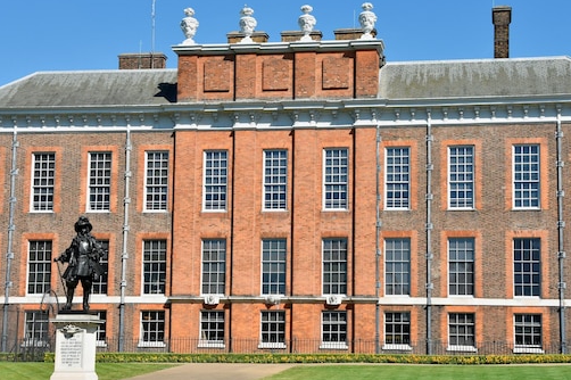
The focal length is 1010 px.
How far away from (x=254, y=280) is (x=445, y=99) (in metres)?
11.7

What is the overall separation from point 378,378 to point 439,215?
14.8 m

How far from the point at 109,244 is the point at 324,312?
1049 centimetres

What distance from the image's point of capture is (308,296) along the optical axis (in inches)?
1754

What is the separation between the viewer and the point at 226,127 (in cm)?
4662

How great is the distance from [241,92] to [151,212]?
22.7 ft

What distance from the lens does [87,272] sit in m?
26.8

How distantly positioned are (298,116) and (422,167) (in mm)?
6068

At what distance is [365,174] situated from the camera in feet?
147

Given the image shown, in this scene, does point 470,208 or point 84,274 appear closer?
point 84,274

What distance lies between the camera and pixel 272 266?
45469 mm

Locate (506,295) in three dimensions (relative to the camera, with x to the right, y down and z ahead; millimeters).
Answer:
(9480, 4508, 43056)

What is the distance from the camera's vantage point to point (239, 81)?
46862mm

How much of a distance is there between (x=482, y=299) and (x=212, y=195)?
1312 cm

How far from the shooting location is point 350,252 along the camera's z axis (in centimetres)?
4458

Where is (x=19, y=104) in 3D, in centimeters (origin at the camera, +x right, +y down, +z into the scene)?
(-1297, -419, 4954)

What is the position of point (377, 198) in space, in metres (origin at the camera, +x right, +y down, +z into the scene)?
(4.05, 0.38, 44.60)

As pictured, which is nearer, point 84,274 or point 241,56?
point 84,274

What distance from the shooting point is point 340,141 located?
45.5 m

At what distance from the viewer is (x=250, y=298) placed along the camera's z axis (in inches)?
1767
